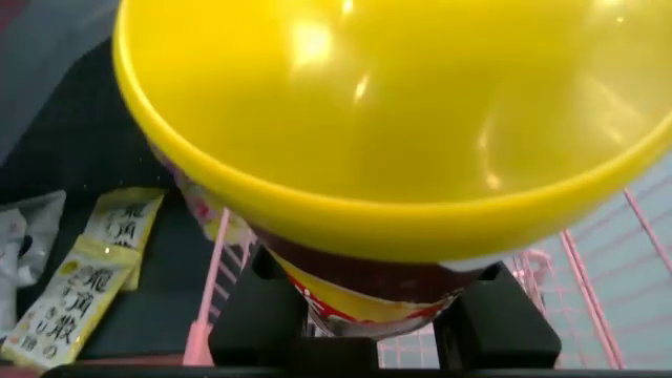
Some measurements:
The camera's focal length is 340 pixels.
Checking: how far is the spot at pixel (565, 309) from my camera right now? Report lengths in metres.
0.415 m
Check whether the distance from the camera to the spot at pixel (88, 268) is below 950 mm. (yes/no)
yes
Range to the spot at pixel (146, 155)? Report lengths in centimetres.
59.1 cm
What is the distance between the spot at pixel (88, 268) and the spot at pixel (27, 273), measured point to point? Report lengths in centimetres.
10.0 cm
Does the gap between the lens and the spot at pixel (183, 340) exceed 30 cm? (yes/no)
yes
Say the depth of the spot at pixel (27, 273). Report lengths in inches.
22.2 in
